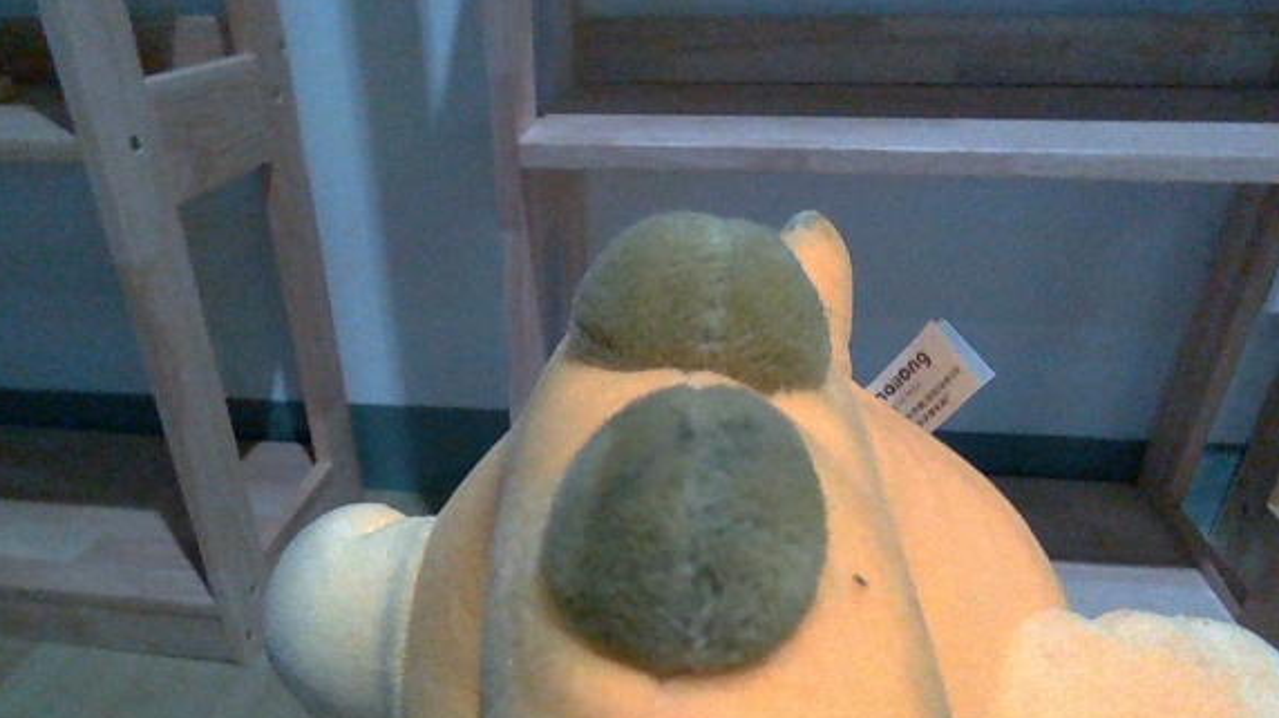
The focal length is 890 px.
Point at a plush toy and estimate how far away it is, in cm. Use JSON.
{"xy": [727, 678], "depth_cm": 6.7}
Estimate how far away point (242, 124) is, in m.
0.773
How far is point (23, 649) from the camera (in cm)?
86.8
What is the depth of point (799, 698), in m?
0.069
